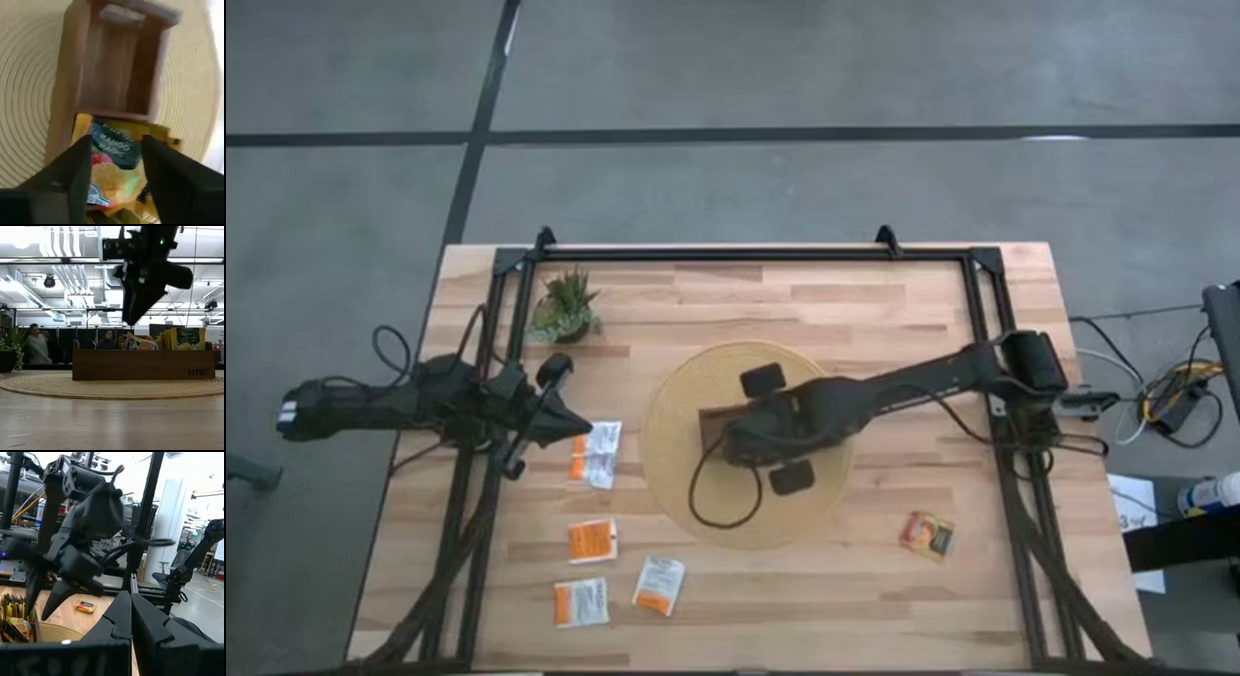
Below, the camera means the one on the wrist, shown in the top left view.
Projected onto the approach axis, the distance from the fingertips to the yellow sachet at (x=109, y=164) comes to 2.8 centimetres.
In the gripper's frame, the yellow sachet at (x=109, y=164)'s up/down displacement from the approach line is 3.1 centimetres down.
